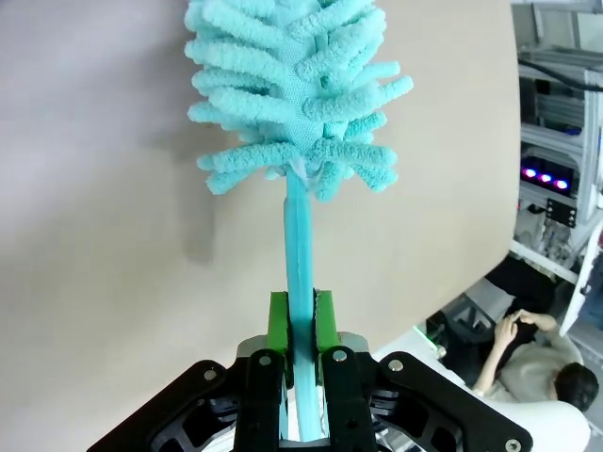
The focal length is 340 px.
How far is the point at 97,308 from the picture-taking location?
0.193 metres

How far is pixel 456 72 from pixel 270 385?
0.906ft

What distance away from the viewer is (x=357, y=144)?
0.388 feet

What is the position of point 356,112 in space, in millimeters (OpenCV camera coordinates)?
(18, -39, 108)

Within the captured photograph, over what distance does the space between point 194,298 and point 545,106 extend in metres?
1.837

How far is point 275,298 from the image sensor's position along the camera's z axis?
14.0 centimetres

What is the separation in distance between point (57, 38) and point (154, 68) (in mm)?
60

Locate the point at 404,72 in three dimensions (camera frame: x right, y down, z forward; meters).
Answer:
(0.075, -0.117, 0.227)

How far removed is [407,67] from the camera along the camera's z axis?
226mm

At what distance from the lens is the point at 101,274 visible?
7.37 inches

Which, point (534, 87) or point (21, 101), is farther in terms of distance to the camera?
point (534, 87)

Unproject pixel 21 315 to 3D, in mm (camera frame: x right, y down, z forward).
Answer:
(-188, 57, 167)

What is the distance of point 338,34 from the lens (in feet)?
0.334

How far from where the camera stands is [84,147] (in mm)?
157

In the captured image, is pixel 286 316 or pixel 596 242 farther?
pixel 596 242

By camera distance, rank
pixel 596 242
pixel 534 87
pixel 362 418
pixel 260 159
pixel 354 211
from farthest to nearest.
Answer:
pixel 534 87 > pixel 596 242 > pixel 354 211 > pixel 260 159 > pixel 362 418

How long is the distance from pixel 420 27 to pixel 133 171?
225 mm

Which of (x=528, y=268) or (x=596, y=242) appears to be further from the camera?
(x=528, y=268)

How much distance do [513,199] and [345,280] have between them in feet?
0.810

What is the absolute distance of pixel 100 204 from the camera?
173 mm

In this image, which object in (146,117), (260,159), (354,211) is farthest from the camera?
(354,211)

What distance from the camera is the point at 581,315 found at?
1162 mm

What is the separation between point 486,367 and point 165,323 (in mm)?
1420
